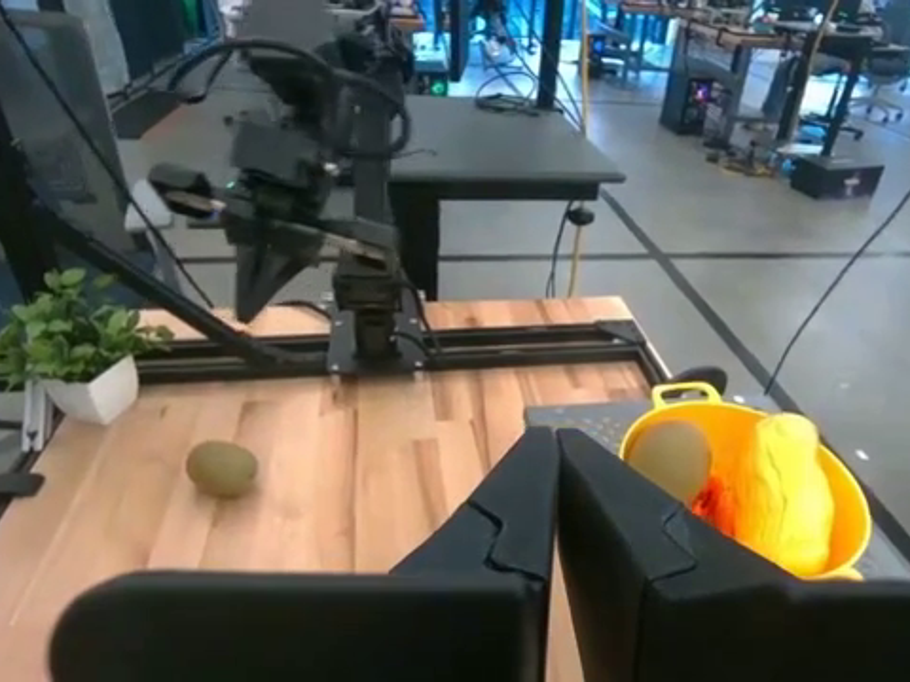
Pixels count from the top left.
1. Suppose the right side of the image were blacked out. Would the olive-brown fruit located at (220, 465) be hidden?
no
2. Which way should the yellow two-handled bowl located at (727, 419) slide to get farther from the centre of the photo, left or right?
right
